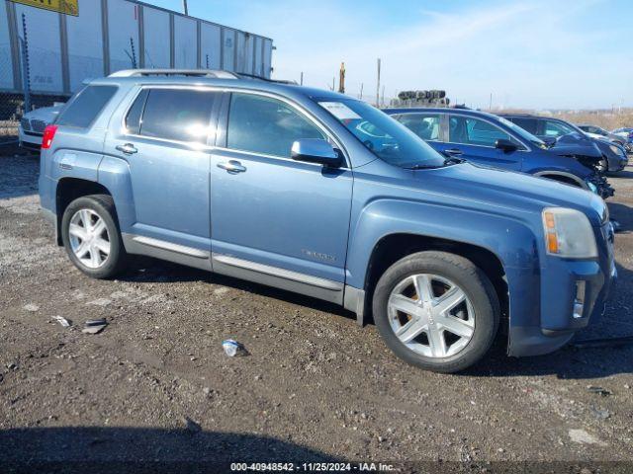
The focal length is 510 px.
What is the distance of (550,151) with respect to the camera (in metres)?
7.67

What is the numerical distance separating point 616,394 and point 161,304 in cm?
335

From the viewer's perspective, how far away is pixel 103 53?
53.3 ft

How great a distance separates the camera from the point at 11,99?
14.6m

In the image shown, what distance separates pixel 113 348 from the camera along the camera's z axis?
11.4 ft

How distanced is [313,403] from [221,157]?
1.98 m

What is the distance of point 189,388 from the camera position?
3.05 metres

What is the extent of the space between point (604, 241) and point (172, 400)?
9.33 feet

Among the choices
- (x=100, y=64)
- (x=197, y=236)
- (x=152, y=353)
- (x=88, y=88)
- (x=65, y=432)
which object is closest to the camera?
(x=65, y=432)

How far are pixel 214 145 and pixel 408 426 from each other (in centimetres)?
249

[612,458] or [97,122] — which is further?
[97,122]

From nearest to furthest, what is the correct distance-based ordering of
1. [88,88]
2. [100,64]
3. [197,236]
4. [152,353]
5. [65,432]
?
[65,432], [152,353], [197,236], [88,88], [100,64]

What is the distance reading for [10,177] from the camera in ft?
31.1

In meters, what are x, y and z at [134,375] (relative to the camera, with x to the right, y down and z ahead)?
(-1.11, 0.85, 3.14)

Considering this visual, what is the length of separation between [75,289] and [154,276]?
2.32ft

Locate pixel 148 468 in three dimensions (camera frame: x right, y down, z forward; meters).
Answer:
(-0.78, 1.08, 2.39)

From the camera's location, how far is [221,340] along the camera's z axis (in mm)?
3686

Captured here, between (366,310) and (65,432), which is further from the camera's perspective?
(366,310)

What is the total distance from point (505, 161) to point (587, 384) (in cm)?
470

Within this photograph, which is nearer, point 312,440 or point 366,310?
point 312,440

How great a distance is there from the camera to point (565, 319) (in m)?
3.10

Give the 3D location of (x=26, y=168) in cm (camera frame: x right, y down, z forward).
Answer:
(-593, -140, 1052)

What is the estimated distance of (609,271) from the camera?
3363mm
